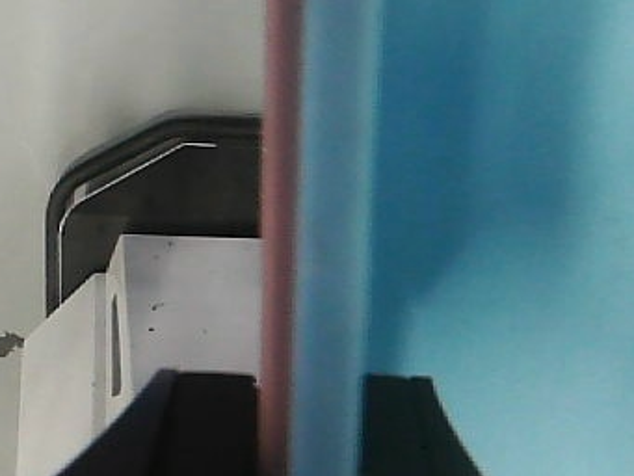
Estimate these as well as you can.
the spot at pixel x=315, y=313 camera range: 3.6 inches.
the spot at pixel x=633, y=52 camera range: 6.7 inches.
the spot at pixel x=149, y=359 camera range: 30.8 inches.
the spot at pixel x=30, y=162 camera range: 37.3 inches.
